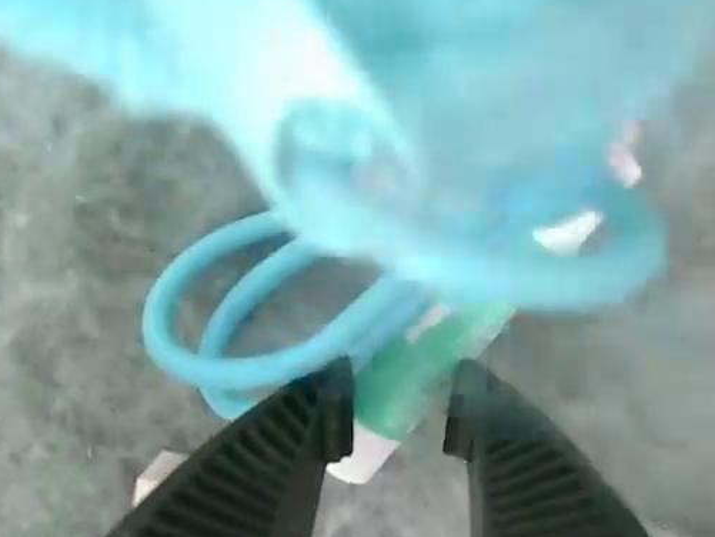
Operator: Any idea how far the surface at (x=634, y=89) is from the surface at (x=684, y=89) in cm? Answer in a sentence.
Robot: My estimate is 0.9 centimetres.
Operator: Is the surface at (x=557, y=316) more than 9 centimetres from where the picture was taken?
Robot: Yes.
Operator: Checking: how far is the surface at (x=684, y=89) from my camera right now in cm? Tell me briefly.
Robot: 12.0 centimetres from the camera.
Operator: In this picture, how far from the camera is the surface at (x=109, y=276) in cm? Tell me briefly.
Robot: Estimated at 14.2 centimetres.
